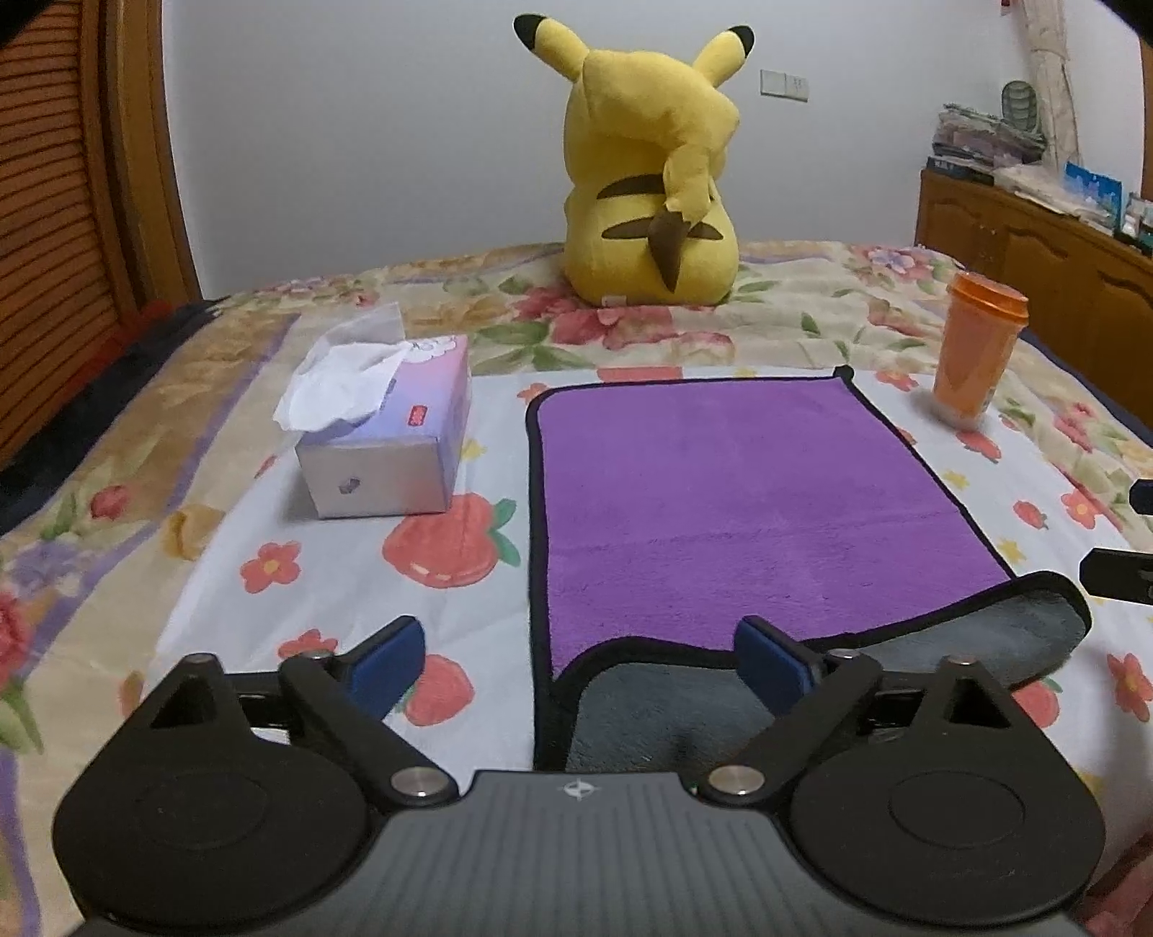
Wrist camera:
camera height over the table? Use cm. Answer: About 20.1 centimeters.
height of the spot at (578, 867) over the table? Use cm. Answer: About 14.3 centimeters.
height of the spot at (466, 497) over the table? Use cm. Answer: About 0.0 centimeters.
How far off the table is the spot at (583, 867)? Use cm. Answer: About 14.3 centimeters.
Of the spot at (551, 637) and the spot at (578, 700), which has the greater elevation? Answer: The spot at (578, 700).
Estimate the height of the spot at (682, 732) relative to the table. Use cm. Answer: About 2.3 centimeters.
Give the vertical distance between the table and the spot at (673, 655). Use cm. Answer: About 2.7 centimeters.
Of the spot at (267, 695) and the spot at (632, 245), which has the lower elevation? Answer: The spot at (632, 245).
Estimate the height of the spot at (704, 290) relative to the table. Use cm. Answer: About 2.0 centimeters.
